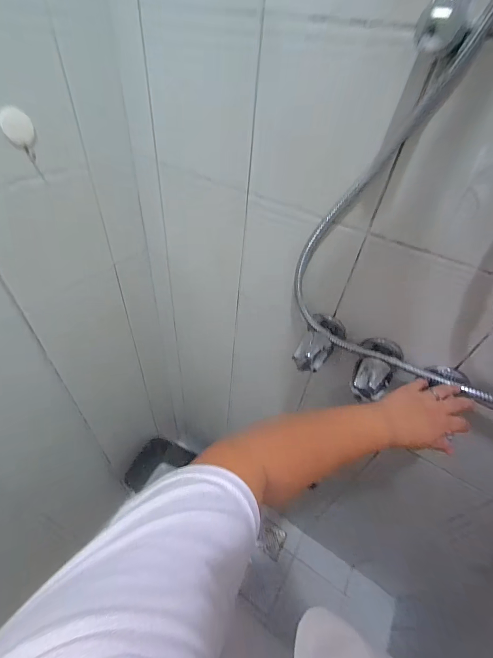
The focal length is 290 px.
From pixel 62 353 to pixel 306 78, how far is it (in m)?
0.652

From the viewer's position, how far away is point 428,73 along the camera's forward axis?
296 millimetres

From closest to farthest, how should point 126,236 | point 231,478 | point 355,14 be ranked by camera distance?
point 231,478
point 355,14
point 126,236

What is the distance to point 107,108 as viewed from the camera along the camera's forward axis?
493mm

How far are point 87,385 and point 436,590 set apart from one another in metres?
1.971

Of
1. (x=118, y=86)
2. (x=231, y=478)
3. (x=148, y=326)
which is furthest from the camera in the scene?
(x=148, y=326)

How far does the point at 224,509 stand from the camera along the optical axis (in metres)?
0.219

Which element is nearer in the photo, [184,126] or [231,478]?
[231,478]

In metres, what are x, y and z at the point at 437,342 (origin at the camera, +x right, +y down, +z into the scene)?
(0.294, 0.021, 0.454)

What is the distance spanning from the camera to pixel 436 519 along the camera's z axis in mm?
754

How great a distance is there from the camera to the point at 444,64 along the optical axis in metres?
0.285

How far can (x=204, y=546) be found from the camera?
0.623 feet

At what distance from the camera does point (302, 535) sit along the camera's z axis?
1.136 m

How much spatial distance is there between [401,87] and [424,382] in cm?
38.0

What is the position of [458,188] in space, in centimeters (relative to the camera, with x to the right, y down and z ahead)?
(24.0, -15.9, 33.6)

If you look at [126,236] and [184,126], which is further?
[126,236]

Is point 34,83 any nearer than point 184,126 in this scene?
Yes

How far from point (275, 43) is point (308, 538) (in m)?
1.395

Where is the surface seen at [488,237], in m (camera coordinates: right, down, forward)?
(0.286, -0.108, 0.350)

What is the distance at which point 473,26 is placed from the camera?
0.260 meters

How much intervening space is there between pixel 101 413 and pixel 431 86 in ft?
3.079

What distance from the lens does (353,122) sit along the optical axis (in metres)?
0.360

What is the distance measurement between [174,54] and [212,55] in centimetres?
5.9
